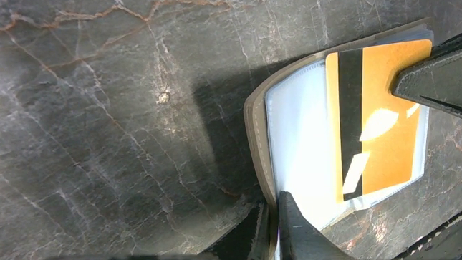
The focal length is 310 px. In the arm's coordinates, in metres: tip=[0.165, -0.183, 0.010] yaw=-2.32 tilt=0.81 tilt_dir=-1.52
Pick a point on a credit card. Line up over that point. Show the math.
Credit card: at (378, 160)
Where the gripper would land: (266, 195)
Gap right in the image: about 0.070 m
Gap up in the image: about 0.007 m
Image right, in the arm's axes = (cos(yaw), sin(yaw)) = (cos(-2.32), sin(-2.32)) = (-0.681, -0.732)
Image up, in the arm's axes = (-sin(yaw), cos(yaw)) = (0.732, -0.681)
Move = gap right * image right + gap up * image up = 0.070 * (-0.681, -0.732) + 0.007 * (0.732, -0.681) = (-0.043, -0.056) m
New position = tip + move = (0.165, -0.183) + (-0.043, -0.056) = (0.122, -0.239) m
Length of the move = sqrt((-0.043)^2 + (-0.056)^2) = 0.071 m
Lined up before the move (within 0.02 m)? 0.071 >= 0.02, so no
